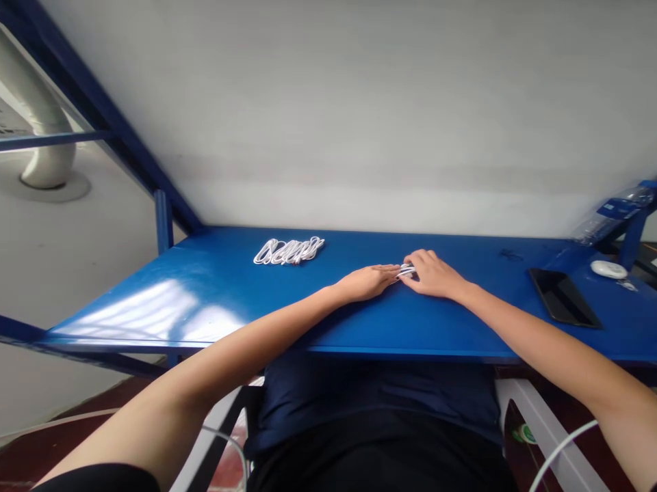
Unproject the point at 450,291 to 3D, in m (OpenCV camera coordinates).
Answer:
(0.215, 0.108, 0.355)

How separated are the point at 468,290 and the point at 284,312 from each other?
12.08 inches

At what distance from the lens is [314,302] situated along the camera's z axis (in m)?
0.36

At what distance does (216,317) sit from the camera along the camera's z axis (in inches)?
37.27

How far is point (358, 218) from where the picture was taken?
1.847 ft

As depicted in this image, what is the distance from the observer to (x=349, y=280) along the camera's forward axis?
0.41 meters

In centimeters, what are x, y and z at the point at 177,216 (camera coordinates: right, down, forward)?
(-38.2, -10.3, 67.4)

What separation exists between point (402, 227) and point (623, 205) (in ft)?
1.75

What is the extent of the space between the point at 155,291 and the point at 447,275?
0.76 m

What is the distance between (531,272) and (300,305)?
0.51m

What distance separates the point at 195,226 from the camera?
0.71 meters

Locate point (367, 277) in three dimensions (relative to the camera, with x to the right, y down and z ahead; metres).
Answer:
(0.071, 0.075, 0.394)

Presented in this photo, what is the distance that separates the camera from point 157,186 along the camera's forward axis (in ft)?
2.05

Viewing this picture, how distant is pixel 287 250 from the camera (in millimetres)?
560

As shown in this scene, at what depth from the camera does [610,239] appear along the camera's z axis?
480 mm

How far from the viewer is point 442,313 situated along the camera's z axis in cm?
34.2

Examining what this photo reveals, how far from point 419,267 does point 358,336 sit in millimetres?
188
